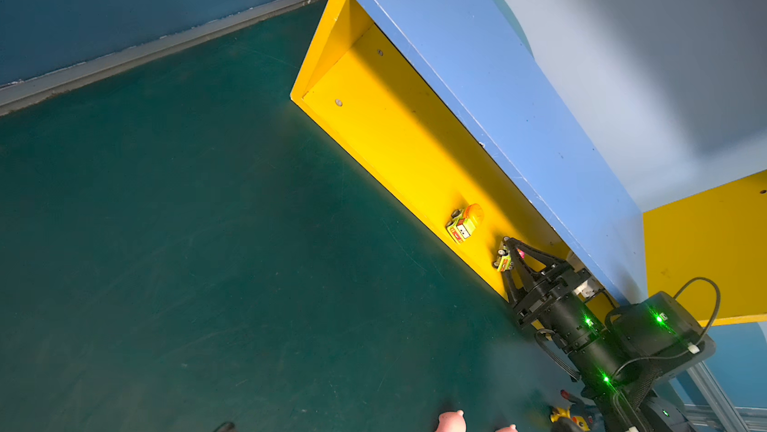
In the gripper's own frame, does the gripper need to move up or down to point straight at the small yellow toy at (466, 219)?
Down.
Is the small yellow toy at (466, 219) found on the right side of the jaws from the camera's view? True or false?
True.
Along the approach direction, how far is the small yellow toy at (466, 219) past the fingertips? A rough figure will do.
Approximately 30 centimetres.
